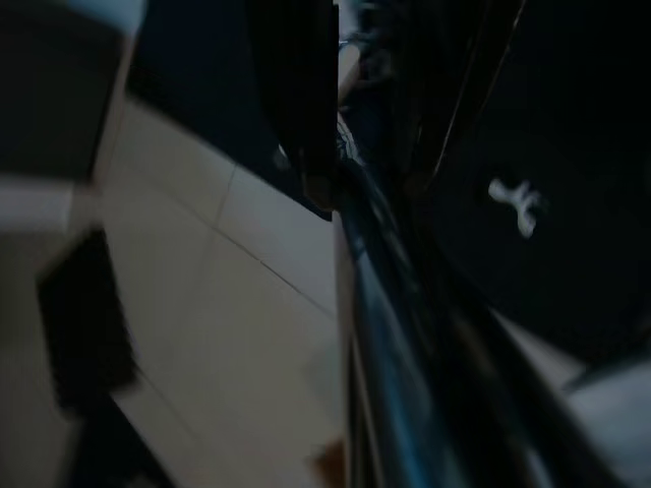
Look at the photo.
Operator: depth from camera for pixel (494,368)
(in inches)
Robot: About 2.5 inches.
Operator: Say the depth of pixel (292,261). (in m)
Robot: It's 0.814 metres away.
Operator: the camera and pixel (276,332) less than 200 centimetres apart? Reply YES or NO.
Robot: YES
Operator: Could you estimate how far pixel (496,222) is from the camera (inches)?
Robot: It's 23.5 inches away.
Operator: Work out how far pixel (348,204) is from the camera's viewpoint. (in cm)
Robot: Maybe 8.7 centimetres.
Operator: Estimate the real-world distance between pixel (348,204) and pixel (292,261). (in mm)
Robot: That's roughly 732 millimetres.
